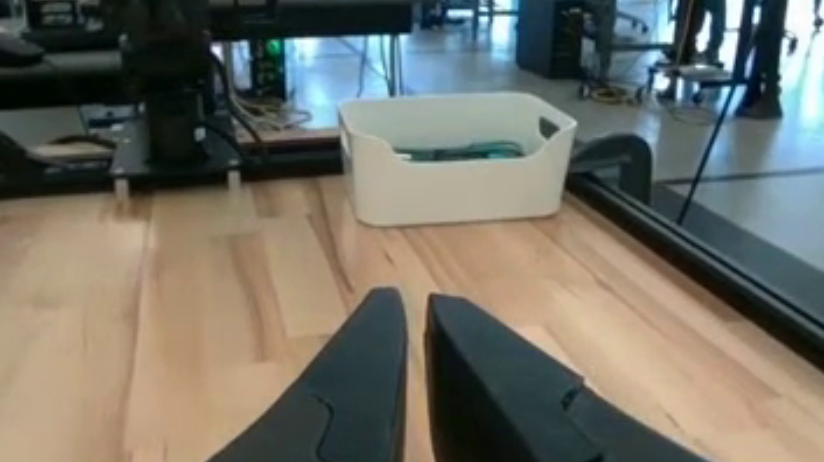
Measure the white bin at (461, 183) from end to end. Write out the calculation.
True size ≈ 18.9 cm
Edges: (344, 163), (568, 154)
Size in the image = sqrt((568 - 344)^2 + (163 - 154)^2) = 224 px
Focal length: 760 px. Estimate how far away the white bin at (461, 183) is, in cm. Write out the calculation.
Distance from the camera = focal length * true size / size in the image = 760 * 18.9 / 224 = 64.1 cm
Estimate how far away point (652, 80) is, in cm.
433.3
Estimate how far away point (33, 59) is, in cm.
102.2
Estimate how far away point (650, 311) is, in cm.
50.6
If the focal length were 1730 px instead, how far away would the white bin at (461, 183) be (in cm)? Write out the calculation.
Distance from the camera = focal length * true size / size in the image = 1730 * 18.9 / 224 = 146.0 cm
